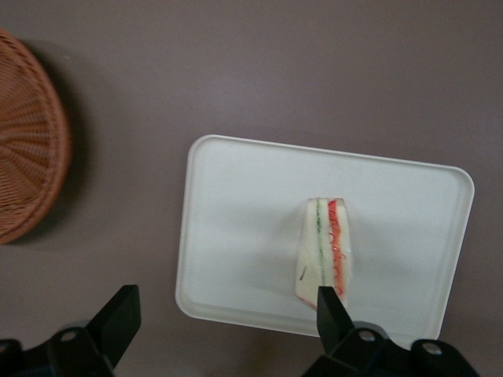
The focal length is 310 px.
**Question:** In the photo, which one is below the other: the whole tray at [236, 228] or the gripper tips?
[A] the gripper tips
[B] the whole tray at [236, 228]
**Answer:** [A]

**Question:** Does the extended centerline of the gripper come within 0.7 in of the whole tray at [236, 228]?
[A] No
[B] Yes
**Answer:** [A]

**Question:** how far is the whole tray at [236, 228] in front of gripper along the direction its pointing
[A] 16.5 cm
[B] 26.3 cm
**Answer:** [B]

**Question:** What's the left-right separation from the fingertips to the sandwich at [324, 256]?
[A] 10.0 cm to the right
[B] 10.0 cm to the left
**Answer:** [A]

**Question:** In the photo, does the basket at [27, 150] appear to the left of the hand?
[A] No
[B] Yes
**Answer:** [B]

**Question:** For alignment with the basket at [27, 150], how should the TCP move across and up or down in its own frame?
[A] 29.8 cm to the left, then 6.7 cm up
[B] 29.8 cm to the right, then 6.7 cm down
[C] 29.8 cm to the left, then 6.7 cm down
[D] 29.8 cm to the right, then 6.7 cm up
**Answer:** [A]

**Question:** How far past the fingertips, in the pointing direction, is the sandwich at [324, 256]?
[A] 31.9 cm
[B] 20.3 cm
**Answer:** [B]

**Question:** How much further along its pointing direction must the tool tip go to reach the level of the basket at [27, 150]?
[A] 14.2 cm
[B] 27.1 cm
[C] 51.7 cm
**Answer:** [B]

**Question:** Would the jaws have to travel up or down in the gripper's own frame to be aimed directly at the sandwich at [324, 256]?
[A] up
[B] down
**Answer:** [B]

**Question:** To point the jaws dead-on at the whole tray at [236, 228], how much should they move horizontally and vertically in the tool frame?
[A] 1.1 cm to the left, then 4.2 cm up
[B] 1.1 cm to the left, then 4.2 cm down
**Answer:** [B]

